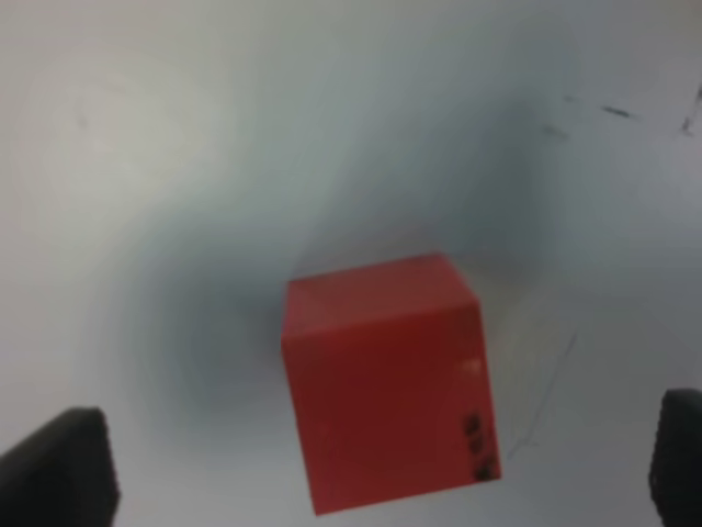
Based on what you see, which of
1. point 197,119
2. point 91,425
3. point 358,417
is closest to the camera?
point 91,425

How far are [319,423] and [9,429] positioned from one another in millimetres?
87

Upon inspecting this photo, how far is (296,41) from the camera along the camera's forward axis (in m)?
0.15

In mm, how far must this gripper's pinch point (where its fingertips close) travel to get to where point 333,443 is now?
15

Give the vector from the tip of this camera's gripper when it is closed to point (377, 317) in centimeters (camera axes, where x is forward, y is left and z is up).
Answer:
(1.1, -0.2, 1.9)

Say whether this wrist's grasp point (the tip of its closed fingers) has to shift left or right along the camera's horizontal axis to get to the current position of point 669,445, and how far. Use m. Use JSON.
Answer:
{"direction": "right", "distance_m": 0.051}

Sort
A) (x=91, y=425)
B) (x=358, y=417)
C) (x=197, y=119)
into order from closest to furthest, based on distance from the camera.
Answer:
(x=91, y=425), (x=358, y=417), (x=197, y=119)

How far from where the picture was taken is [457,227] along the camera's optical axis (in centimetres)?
16.5

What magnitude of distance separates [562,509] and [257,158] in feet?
0.41

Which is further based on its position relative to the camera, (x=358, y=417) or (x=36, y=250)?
(x=36, y=250)

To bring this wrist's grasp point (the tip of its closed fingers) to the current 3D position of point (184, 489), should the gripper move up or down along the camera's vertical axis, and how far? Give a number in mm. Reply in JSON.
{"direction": "down", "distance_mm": 28}

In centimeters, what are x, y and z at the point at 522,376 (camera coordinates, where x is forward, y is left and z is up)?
(17.6, -4.4, -2.9)

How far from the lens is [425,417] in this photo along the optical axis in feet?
0.44

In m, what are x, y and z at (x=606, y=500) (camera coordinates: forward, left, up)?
(0.187, -0.070, -0.065)

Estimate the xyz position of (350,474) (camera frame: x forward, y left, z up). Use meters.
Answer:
(0.135, 0.001, -0.042)

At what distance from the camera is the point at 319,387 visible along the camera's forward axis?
130 millimetres

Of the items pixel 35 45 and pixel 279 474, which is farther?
pixel 279 474

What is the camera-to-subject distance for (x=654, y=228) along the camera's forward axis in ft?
0.56

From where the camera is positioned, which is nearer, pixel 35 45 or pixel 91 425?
pixel 91 425

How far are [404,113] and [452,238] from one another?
33 millimetres

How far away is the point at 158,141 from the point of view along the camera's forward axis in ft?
0.51

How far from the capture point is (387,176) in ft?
0.53

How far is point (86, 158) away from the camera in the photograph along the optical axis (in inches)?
6.06

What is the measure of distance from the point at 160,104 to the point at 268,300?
5.2 cm

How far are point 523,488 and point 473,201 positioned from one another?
0.08 m

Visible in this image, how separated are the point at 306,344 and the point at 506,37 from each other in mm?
85

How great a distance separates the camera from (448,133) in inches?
6.29
